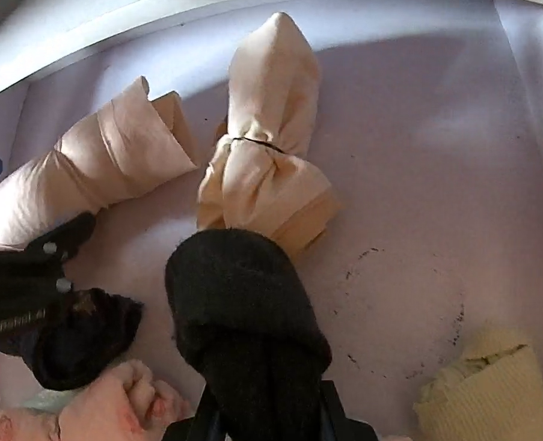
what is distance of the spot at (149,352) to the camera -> 23.6 cm
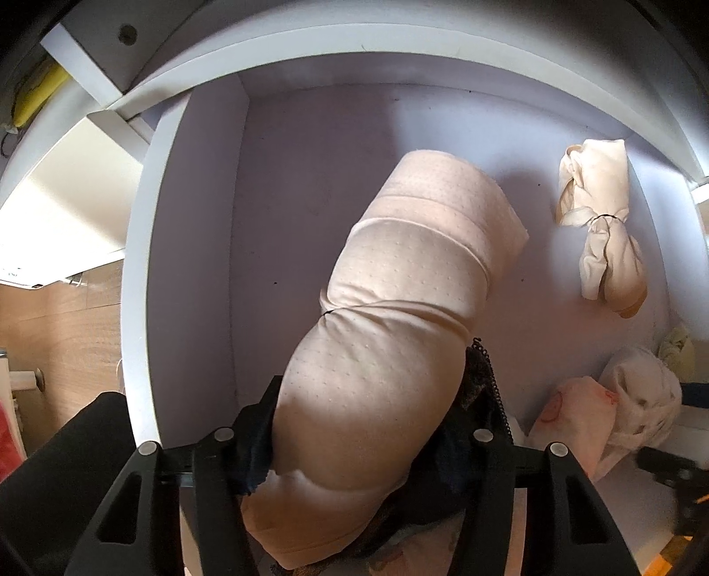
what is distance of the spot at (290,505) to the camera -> 7.7 cm
